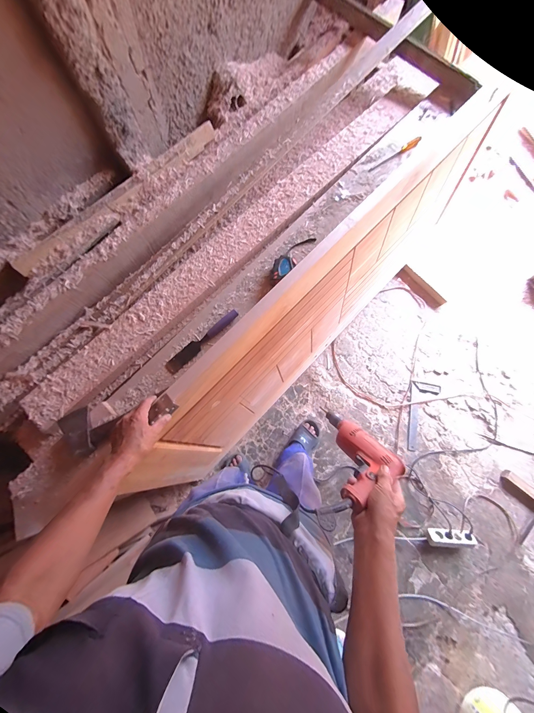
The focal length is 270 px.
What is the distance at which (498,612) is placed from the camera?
3.835 feet

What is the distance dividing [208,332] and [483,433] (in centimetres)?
144.4

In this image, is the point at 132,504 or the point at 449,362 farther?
the point at 449,362

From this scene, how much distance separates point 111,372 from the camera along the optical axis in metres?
0.738

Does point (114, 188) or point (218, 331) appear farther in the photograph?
point (114, 188)

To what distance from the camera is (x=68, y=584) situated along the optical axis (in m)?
0.367

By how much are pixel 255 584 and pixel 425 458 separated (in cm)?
130.8

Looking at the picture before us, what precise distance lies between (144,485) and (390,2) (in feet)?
6.472

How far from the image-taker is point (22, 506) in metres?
0.636

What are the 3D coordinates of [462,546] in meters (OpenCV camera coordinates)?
(0.869, 0.843, 1.184)

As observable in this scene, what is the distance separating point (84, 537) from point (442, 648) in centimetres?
156.7

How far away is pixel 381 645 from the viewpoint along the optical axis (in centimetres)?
33.3

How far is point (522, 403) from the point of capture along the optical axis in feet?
4.475

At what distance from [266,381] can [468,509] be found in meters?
1.153

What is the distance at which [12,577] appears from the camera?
0.327 meters

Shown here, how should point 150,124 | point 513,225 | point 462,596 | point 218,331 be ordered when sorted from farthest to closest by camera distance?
point 513,225 > point 462,596 > point 150,124 > point 218,331

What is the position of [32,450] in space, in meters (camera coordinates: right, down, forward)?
(-0.637, 0.254, 0.722)

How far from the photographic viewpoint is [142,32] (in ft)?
2.284

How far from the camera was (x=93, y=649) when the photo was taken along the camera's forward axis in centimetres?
19.0

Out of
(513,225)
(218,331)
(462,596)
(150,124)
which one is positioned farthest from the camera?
(513,225)

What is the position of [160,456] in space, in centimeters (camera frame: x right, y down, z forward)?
(-29.9, 28.0, 74.9)

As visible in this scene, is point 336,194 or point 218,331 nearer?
point 218,331

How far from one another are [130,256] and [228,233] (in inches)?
12.19
